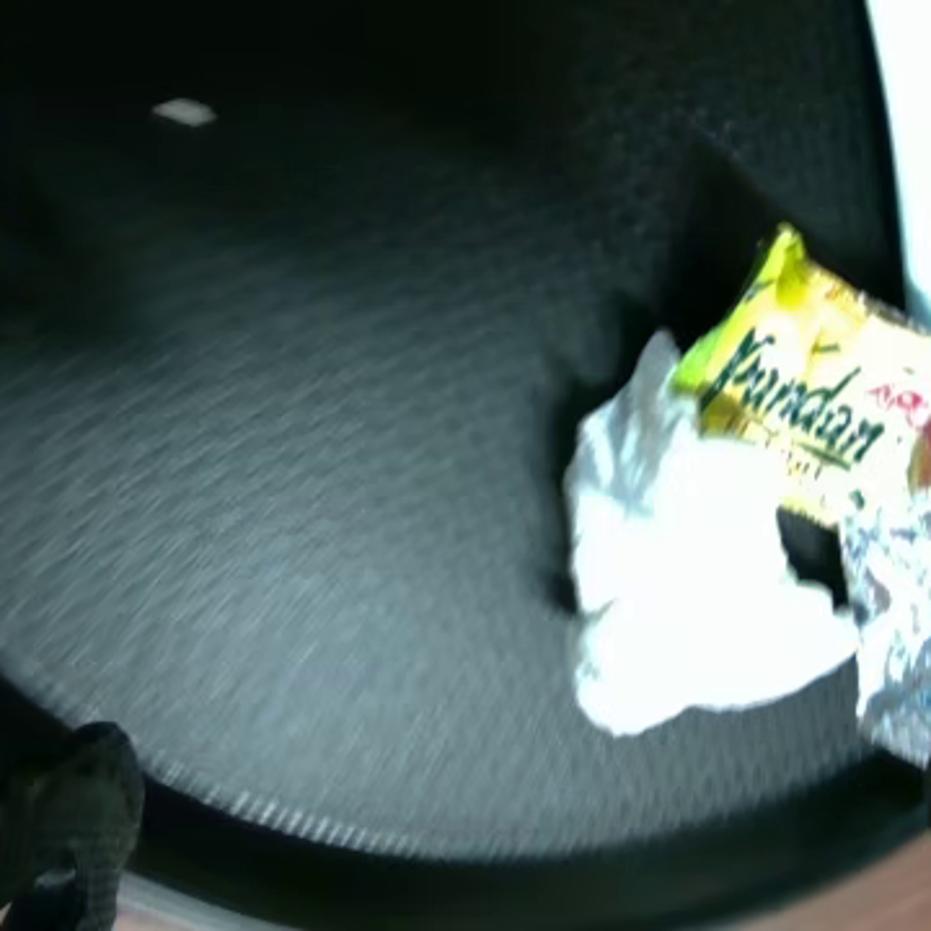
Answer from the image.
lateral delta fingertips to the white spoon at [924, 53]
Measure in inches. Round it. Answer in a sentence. Taken left-right from the claw, the white spoon at [924, 53] is located 3 inches right.
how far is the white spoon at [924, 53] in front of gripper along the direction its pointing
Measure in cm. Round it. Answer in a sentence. The gripper's remaining advance to be level with the white spoon at [924, 53] is 12 centimetres.
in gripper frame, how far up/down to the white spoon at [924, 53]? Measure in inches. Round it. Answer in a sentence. The gripper's vertical error to the white spoon at [924, 53], expressed in its own frame, is 3 inches up.
